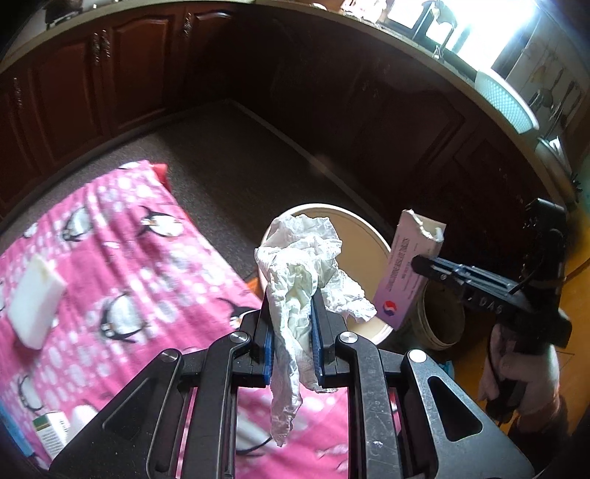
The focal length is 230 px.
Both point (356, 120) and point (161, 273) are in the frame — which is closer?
point (161, 273)

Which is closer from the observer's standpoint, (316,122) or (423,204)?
(423,204)

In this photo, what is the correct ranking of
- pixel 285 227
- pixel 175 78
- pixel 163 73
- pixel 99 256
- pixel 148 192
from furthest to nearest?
1. pixel 175 78
2. pixel 163 73
3. pixel 148 192
4. pixel 99 256
5. pixel 285 227

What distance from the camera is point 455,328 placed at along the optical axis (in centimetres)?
66.5

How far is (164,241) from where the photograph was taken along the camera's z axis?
20.9 centimetres

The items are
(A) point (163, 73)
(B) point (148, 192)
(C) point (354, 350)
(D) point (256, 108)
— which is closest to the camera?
(C) point (354, 350)

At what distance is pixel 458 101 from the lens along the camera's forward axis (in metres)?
0.517

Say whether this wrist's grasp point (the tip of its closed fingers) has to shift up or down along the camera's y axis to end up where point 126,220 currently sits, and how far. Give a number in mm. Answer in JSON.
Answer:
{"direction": "up", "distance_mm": 58}

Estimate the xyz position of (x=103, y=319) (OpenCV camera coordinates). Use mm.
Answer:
(-180, 75, 152)

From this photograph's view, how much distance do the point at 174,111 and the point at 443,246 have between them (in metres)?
1.581

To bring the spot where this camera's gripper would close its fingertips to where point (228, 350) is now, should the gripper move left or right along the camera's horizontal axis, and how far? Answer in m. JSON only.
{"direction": "left", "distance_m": 0.022}

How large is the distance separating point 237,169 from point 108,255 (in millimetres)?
934

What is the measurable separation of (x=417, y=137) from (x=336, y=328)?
90.2 cm

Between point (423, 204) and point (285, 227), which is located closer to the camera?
point (285, 227)

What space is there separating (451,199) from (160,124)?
151.6 cm

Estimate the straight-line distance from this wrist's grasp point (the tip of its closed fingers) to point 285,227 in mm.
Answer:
46

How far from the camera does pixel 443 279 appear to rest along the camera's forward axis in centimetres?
16.6

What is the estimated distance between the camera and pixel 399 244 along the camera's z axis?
209 mm

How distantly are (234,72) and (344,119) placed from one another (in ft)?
2.636

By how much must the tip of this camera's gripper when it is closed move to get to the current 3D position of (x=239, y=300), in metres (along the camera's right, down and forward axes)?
(-0.050, 0.021, 0.078)

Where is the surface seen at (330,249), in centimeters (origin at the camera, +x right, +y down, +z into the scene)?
(2.3, 0.5, 13.3)

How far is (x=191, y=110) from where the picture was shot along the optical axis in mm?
1113

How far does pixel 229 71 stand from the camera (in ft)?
3.477

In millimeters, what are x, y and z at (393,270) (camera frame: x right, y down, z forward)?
(105, 30, 217)

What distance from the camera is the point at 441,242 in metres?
0.181

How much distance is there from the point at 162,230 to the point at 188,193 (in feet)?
2.553

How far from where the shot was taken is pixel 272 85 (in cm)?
103.3
